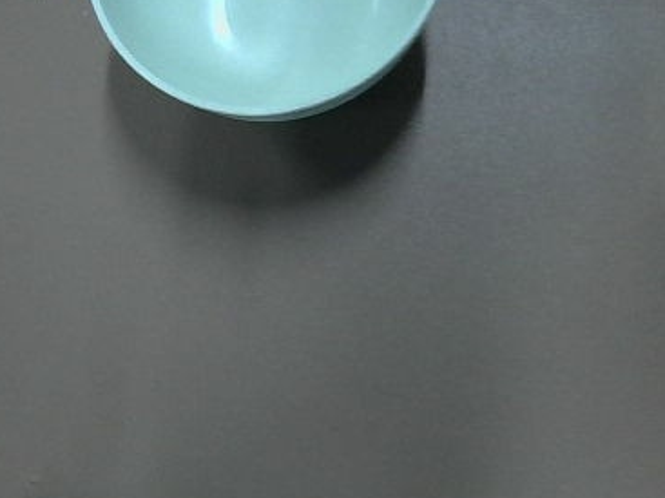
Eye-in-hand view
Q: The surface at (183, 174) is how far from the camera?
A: approx. 13.7 in
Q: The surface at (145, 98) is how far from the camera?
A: approx. 14.0 in
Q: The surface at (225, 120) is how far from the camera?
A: approx. 13.8 in
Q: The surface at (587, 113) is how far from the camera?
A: approx. 13.2 in
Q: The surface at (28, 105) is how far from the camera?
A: approx. 14.2 in
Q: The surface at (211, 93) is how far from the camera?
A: approx. 12.9 in
